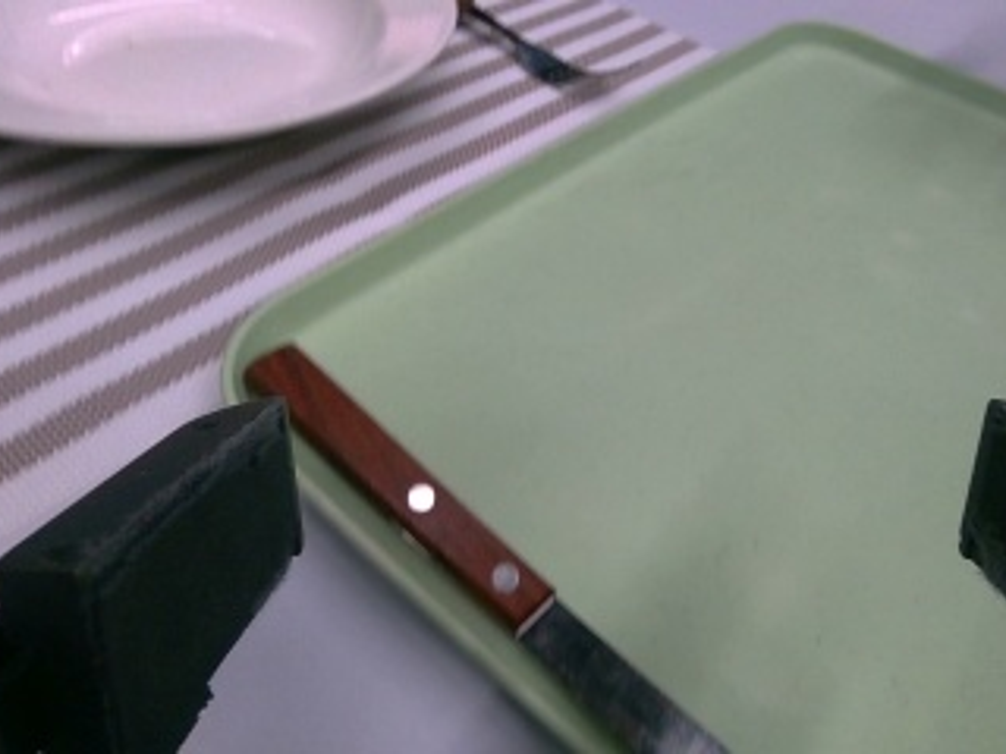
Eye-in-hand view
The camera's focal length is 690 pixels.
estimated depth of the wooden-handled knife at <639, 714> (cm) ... 14.2
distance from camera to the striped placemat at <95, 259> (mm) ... 211
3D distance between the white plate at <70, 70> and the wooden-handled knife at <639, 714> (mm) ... 308
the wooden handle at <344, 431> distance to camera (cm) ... 17.0
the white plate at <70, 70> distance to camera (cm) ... 26.4
